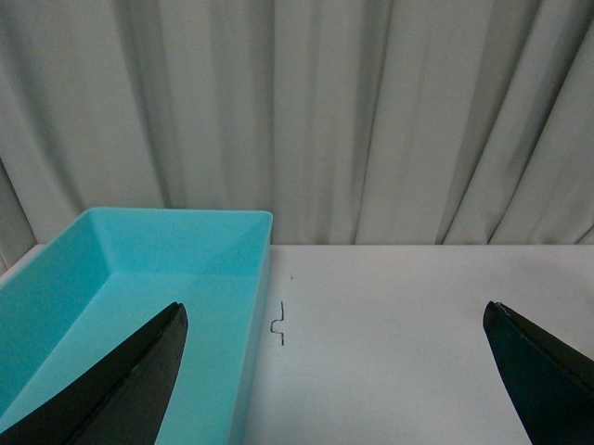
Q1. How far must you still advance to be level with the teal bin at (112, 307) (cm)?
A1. About 27.6 cm.

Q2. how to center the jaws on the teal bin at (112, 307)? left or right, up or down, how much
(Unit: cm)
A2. Left 24.1 cm and down 25.1 cm.

